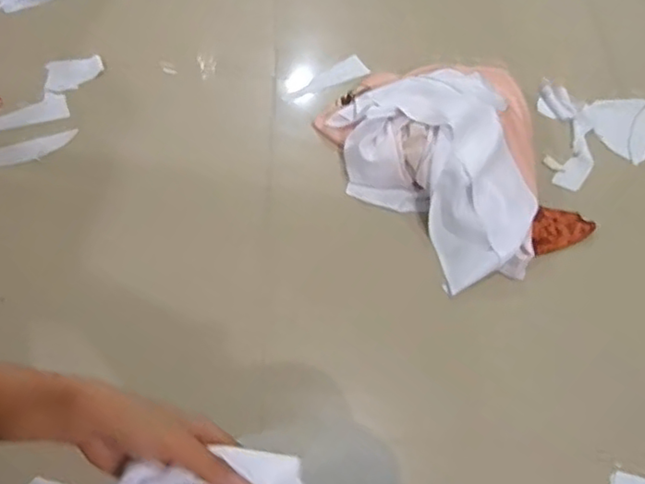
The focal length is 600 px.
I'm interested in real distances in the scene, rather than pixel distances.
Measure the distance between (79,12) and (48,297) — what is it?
54.8 cm

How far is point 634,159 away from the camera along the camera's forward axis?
1020 mm

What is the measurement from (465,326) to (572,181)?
1.041 feet

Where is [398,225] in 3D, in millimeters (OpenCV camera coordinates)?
(103, -20, 859)

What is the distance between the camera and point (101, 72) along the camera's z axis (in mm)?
941

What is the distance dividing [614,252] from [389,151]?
358 mm

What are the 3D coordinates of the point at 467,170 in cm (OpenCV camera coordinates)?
(19.0, -9.4, 84.5)

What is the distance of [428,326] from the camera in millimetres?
803

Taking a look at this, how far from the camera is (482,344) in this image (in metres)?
0.824

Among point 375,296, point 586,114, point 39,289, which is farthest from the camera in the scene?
point 586,114

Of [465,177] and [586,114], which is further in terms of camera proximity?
[586,114]

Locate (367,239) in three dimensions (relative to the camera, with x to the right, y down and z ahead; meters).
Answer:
(0.057, -0.001, 0.825)

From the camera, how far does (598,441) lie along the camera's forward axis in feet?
2.517

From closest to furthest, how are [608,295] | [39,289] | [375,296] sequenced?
1. [39,289]
2. [375,296]
3. [608,295]

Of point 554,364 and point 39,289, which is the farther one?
point 554,364

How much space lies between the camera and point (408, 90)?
917 millimetres

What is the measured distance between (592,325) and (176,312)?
1.853ft

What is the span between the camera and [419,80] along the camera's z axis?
0.928m

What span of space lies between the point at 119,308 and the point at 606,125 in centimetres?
81.2

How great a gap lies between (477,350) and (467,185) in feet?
0.726

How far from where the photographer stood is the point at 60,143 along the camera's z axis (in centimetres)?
84.7

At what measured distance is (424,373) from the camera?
78.2cm
